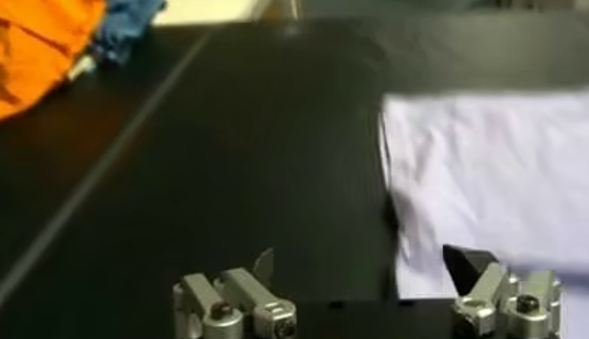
What distance separates pixel (115,296) from pixel (14,168)?
A: 41 cm
B: 23 cm

B: 23 cm

Pixel (319,184) and pixel (304,253): which of them is farther from the lens?
A: pixel (319,184)
B: pixel (304,253)

A: pixel (319,184)

Give the 3D distance separating pixel (319,184) and pixel (231,335).
A: 25 cm
B: 17 cm
C: 36 cm
D: 53 cm

A: 25 cm

What is the depth value of pixel (231,335)?
A: 16 cm
B: 8 cm

A: 16 cm

Distance of pixel (295,135) from the lens?
A: 260 cm
B: 46 cm
C: 146 cm
D: 82 cm

B: 46 cm

Tell me how much more distant pixel (14,168) is than pixel (115,296).
A: 23 cm
B: 15 cm

B: 15 cm

